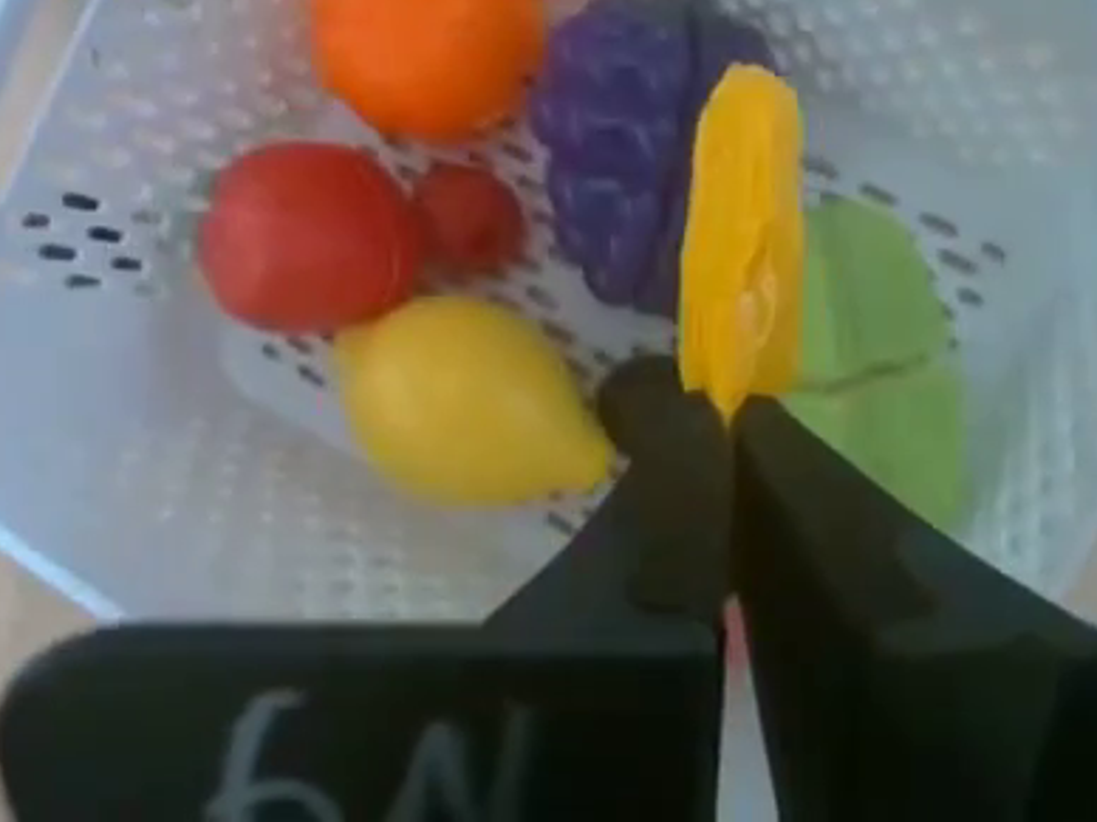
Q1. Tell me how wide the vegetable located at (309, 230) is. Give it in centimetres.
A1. 4.5

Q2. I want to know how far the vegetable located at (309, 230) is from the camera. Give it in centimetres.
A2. 18.6

